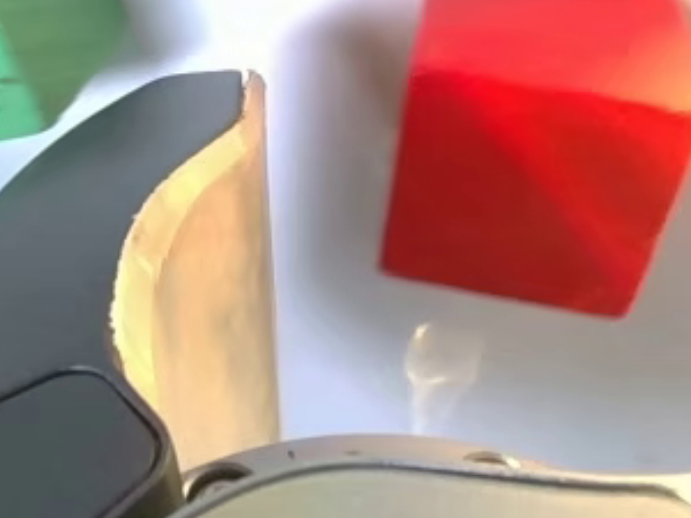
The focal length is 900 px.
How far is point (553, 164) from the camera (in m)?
0.123
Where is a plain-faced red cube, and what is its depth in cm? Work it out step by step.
Location: (553, 109)
Edges: (405, 113), (689, 160)
Size in pixels = √((689 - 405)² + (160 - 113)²) = 288 px
Physical size ≈ 3.8 cm
Distance = focal length × physical size / size in pixels = 900 × 3.8 / 288 = 11.9 cm
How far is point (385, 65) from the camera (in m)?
0.170
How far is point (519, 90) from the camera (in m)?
0.119
